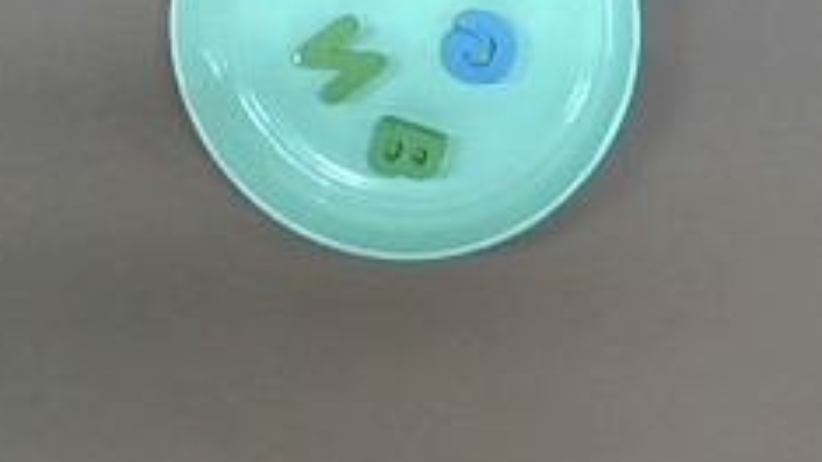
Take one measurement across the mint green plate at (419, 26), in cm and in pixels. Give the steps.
Actual span ~ 19.6 cm
Edge pixels: (173, 26), (638, 26)
Span in pixels = 638 - 173 = 465 px
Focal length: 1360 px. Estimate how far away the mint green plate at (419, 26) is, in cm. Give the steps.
Distance = focal length * actual span / span in pixels = 1360 * 19.6 / 465 = 57.3 cm
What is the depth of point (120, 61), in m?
0.60
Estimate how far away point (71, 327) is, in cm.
61.6
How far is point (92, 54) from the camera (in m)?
0.60
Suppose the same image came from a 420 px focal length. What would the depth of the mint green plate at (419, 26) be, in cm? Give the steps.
Distance = focal length * actual span / span in pixels = 420 * 19.6 / 465 = 17.7 cm
